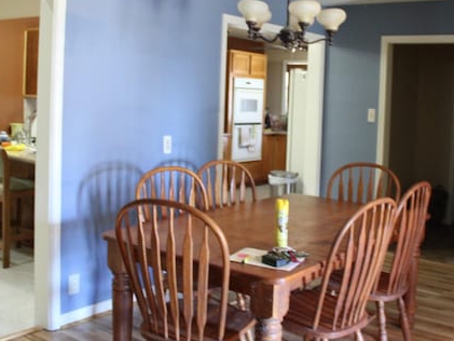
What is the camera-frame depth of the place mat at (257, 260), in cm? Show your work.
Opposite edges: (232, 253), (299, 265)
Real span across the line of sight ≈ 26.4 cm
Span in the image = sqrt((299 - 232)^2 + (265 - 253)^2) = 68 px
Focal length ≈ 560 px
Depth = focal length * real span / span in the image = 560 * 26.4 / 68 = 217.4 cm
